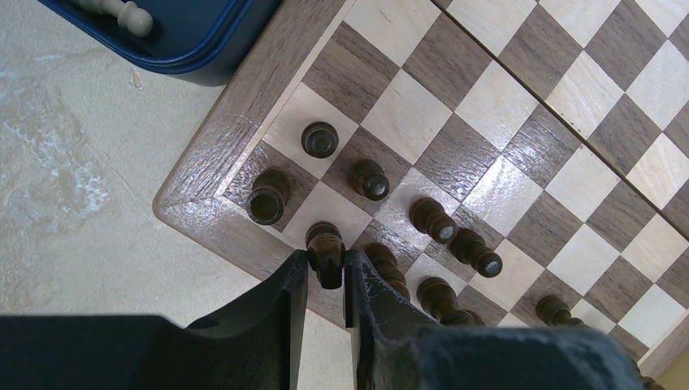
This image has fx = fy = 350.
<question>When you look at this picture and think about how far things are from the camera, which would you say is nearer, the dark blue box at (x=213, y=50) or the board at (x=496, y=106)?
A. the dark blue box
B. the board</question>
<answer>A. the dark blue box</answer>
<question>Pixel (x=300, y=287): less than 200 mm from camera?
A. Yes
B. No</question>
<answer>A. Yes</answer>
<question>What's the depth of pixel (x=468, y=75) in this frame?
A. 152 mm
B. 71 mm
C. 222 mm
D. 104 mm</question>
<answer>A. 152 mm</answer>
